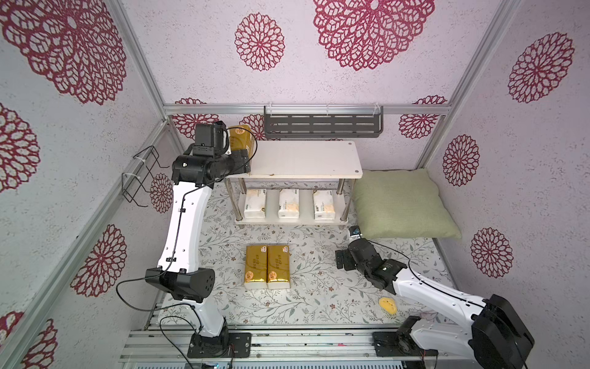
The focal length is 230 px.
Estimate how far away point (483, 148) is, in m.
0.83
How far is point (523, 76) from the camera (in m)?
0.68
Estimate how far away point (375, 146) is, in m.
1.13
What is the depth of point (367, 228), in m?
0.96
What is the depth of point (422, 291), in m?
0.52
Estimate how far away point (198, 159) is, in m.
0.48
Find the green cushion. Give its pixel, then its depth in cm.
(388, 204), 98.4 cm
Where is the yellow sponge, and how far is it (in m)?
(389, 304), 0.819 m
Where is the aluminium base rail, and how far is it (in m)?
(414, 345), 0.644 m
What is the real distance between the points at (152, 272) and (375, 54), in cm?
95.1
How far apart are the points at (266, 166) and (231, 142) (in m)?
0.15
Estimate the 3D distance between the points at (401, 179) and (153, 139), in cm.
110.3
